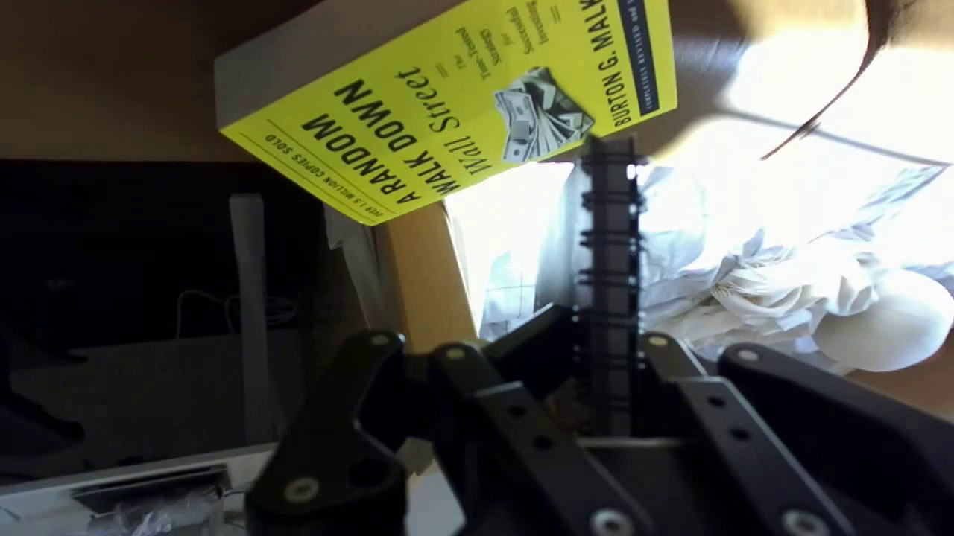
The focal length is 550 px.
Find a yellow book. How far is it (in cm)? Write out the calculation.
Position in the image: (392, 121)
Edge pixels: (217, 112), (664, 112)
Size in the image = 664 - 217 = 447 px
Physical size ~ 23.8 cm
Distance = focal length * physical size / size in the image = 550 * 23.8 / 447 = 29.3 cm
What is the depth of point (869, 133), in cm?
46.8
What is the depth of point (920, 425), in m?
0.098
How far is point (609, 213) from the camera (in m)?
0.122
